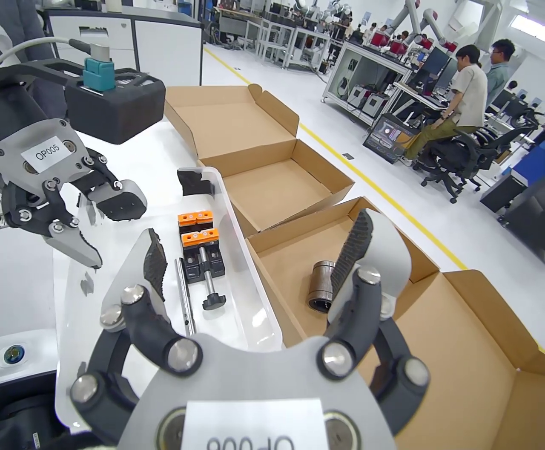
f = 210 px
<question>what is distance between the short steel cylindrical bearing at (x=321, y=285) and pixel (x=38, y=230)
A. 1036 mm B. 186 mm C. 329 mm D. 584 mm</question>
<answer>C</answer>
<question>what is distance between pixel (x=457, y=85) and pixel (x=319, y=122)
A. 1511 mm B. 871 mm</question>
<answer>A</answer>
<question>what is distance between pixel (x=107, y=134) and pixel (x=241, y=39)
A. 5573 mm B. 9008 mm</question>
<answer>A</answer>
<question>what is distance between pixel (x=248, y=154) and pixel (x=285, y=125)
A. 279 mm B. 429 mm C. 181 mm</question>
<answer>C</answer>
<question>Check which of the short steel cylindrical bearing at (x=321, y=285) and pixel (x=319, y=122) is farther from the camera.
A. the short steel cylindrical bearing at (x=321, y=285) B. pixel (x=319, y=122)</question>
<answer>B</answer>
